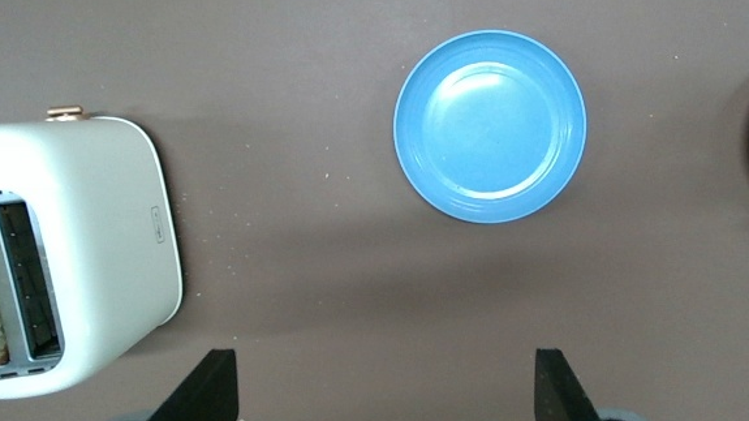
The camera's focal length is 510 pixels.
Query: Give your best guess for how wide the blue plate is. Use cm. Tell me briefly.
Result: Somewhere near 19.8 cm.
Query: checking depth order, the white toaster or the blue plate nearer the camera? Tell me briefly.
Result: The white toaster, I think.
